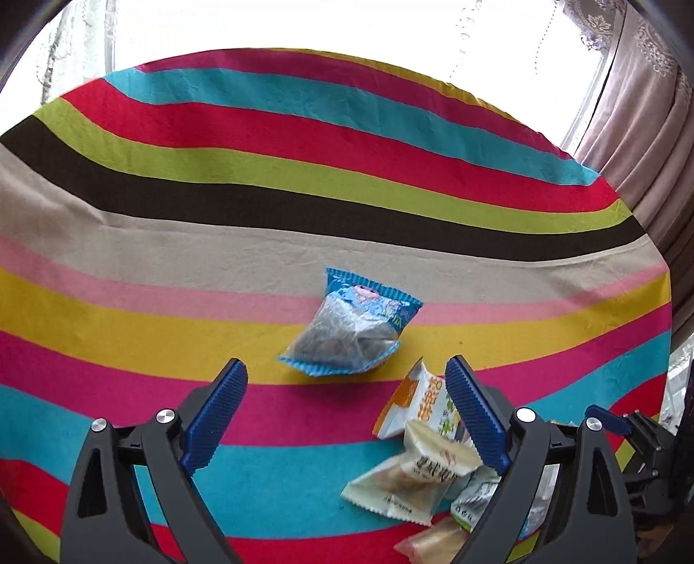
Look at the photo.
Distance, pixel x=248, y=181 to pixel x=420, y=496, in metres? Around 0.289 m
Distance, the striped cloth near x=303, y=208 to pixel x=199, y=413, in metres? Around 0.207 m
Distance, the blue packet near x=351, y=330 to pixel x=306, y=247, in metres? Around 0.102 m
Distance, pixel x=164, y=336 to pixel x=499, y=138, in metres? Around 0.506 m
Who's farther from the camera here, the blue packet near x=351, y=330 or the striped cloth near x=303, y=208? The striped cloth
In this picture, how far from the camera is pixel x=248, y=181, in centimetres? Around 23.1 cm
